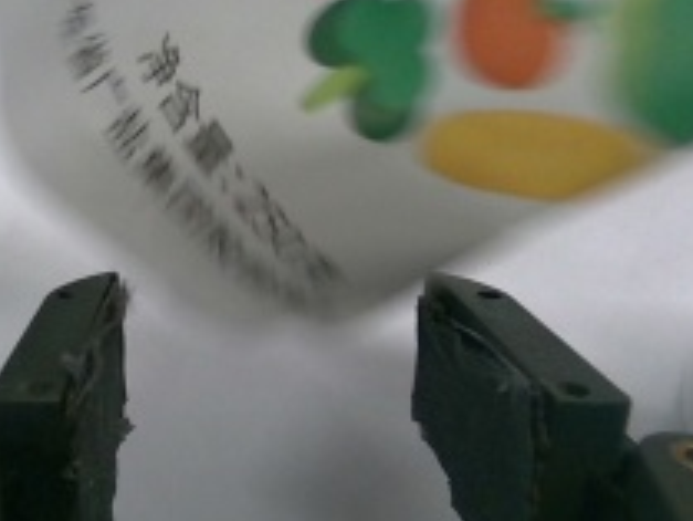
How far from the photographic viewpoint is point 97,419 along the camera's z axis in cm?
7.9

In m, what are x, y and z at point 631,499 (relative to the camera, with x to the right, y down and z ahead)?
(0.026, 0.022, 0.072)

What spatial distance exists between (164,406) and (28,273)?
0.208 ft

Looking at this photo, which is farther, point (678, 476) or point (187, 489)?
point (187, 489)

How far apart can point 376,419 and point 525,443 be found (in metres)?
0.075

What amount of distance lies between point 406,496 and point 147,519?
0.163 ft

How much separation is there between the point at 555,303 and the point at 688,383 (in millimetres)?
30

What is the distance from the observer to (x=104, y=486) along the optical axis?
8.0 cm

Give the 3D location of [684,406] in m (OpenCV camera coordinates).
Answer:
(0.065, 0.029, 0.156)

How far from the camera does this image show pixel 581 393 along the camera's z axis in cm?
7.8

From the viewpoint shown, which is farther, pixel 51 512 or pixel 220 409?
pixel 220 409

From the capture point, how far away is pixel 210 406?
0.502 feet

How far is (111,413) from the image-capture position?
3.36 inches

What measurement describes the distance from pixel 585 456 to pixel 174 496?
0.286 feet

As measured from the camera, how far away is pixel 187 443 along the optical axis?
0.146 meters

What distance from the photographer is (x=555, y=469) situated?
3.01 inches

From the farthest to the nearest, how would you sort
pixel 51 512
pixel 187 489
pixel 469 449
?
pixel 187 489
pixel 469 449
pixel 51 512

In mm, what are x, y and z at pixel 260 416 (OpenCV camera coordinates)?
(-19, 33, 151)

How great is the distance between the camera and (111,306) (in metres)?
0.092

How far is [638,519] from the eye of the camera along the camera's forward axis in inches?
2.76

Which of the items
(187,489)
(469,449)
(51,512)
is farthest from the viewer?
(187,489)

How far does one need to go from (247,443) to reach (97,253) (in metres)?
0.077
